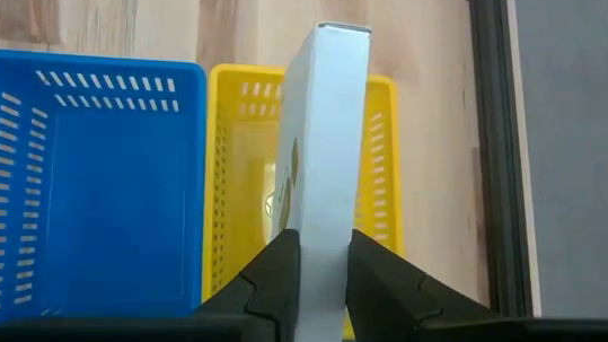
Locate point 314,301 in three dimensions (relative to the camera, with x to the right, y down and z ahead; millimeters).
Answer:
(3, 34, 95)

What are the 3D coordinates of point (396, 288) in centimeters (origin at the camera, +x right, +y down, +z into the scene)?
(1.7, 2.2, 6.9)

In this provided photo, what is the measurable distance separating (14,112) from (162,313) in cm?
14.5

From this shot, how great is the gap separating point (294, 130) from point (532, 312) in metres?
0.26

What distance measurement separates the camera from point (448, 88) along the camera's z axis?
308 mm

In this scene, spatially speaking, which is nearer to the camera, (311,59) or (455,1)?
(311,59)

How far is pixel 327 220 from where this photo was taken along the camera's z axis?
0.09 metres

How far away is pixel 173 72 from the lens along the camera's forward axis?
203 millimetres

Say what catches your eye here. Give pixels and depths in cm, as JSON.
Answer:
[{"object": "yellow basket", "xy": [386, 143], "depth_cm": 23.0}, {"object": "white flat box", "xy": [320, 167], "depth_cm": 9.3}]

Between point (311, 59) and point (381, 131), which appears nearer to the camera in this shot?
point (311, 59)

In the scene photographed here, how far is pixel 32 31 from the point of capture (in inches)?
9.45

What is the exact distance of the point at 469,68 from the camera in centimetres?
31.6

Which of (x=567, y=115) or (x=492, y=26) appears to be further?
(x=567, y=115)

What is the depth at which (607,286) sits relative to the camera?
4.566ft

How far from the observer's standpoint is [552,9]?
1.55m

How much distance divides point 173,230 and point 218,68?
110 millimetres

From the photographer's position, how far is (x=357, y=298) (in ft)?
0.29
